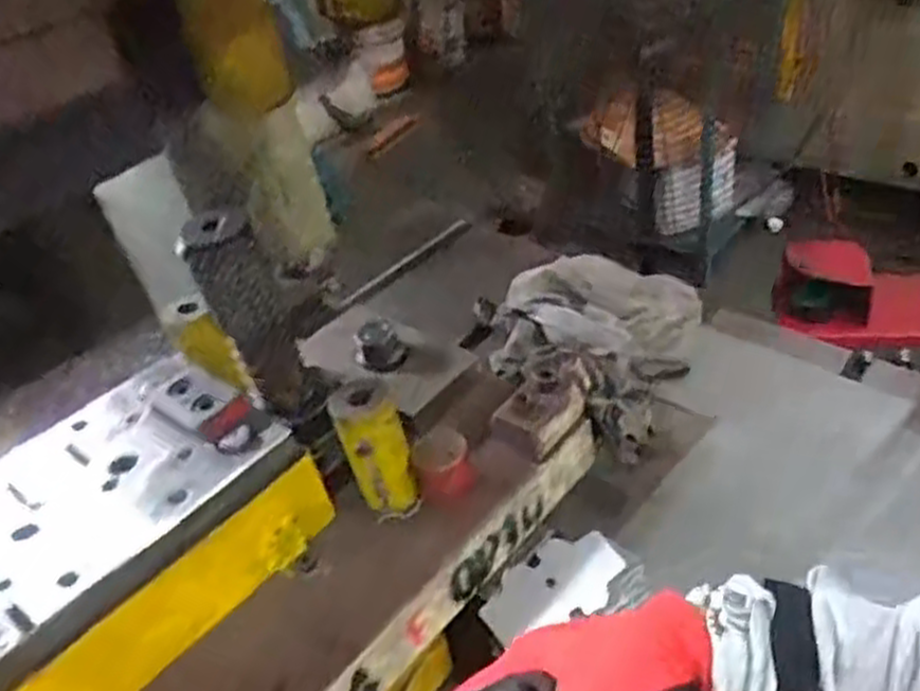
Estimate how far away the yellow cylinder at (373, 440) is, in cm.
57.7
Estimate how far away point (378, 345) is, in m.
0.67
